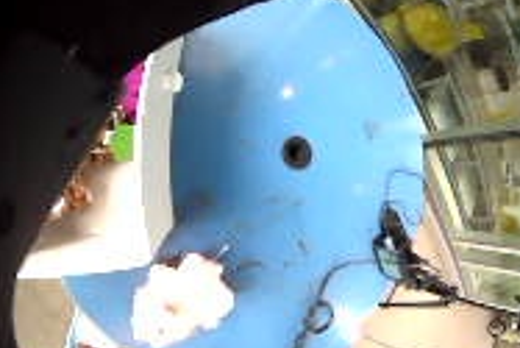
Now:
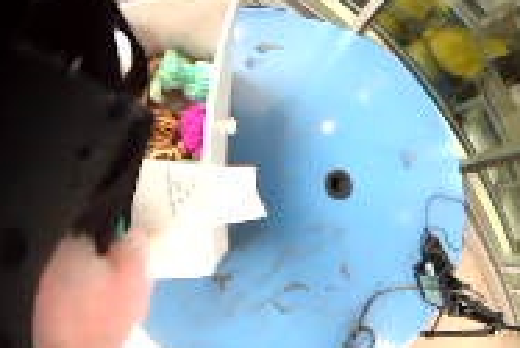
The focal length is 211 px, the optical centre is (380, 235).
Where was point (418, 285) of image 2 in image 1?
[376, 259]
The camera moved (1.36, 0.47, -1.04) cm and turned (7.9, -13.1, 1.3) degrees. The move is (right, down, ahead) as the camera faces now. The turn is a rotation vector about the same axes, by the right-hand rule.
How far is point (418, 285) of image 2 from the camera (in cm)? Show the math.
In image 1: (376, 259)
Lens distortion: small
With the camera's turn undone = (376, 259) rotated by (-7.9, 13.1, -1.3) degrees = (426, 290)
Disparity in x = 426 − 418 = 8 px, too small to triangulate
Depth ≈ 57.5 cm
